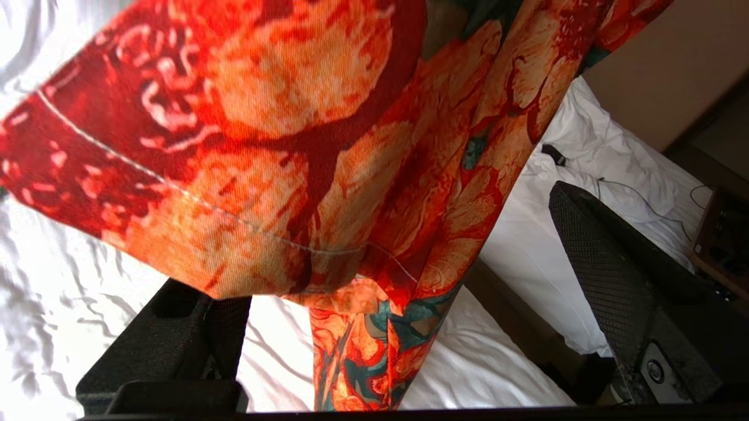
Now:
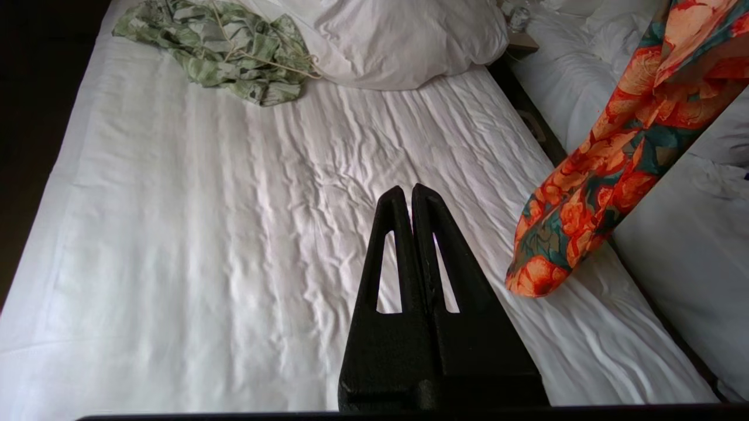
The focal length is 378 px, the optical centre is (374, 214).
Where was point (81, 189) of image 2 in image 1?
out of view
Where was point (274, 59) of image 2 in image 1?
out of view
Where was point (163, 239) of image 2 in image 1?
out of view
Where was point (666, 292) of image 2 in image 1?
[509, 271]
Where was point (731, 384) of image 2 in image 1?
[572, 339]
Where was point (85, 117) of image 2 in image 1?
out of view
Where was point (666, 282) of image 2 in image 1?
[507, 262]
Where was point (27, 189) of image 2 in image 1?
out of view
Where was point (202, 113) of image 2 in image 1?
out of view
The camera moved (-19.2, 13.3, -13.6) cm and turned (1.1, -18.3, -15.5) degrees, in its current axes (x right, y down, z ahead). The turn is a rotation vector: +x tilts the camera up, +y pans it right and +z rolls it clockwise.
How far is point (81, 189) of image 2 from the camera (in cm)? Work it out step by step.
In image 1: out of view, so can't triangulate
Estimated depth: about 64.9 cm
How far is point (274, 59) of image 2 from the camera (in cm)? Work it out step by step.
In image 1: out of view, so can't triangulate
Estimated depth: about 96.0 cm
